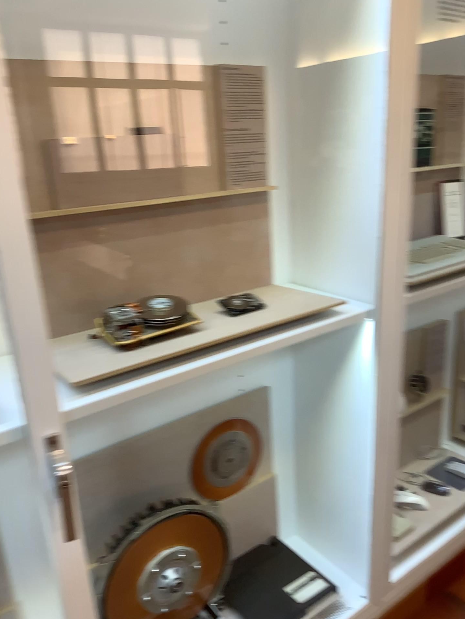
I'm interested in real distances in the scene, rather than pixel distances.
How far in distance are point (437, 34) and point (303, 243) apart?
0.94 metres

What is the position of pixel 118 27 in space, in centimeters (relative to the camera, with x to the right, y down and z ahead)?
(-26, -64, 116)

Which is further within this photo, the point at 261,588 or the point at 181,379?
the point at 261,588

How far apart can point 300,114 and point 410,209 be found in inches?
25.2

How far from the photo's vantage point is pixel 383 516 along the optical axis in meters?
1.57

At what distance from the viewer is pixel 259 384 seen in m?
1.66

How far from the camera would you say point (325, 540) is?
1.77m

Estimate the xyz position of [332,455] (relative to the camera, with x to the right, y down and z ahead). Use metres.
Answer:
(0.32, 0.46, 1.66)

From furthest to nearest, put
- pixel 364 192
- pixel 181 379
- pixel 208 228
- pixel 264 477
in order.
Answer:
1. pixel 264 477
2. pixel 208 228
3. pixel 364 192
4. pixel 181 379

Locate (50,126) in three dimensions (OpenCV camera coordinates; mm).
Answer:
(-397, -398, 1123)

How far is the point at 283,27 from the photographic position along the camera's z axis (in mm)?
1395

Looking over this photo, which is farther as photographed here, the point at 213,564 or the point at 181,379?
the point at 213,564

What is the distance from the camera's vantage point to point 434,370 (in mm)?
2097

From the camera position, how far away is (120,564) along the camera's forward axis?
1.29 m

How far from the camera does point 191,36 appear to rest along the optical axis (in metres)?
1.26

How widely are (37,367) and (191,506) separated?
0.77m

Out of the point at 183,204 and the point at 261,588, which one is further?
the point at 261,588

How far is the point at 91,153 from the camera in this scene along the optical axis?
1178mm

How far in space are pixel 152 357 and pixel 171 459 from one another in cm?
59

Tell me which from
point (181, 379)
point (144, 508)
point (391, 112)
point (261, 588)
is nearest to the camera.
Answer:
point (181, 379)

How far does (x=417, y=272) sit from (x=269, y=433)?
70 cm

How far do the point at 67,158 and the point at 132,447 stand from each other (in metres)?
0.78

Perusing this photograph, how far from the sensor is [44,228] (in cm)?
116
